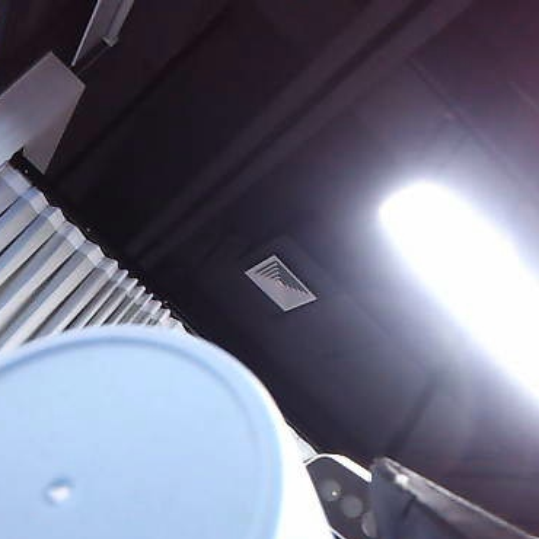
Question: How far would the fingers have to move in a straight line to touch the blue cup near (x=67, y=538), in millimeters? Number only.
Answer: 60

